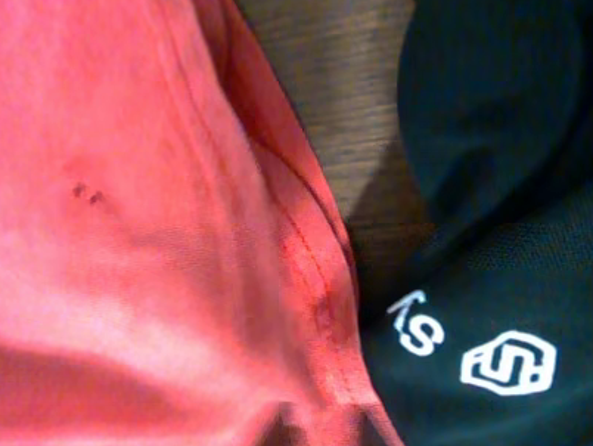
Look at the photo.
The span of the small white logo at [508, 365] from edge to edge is 0.022 metres.
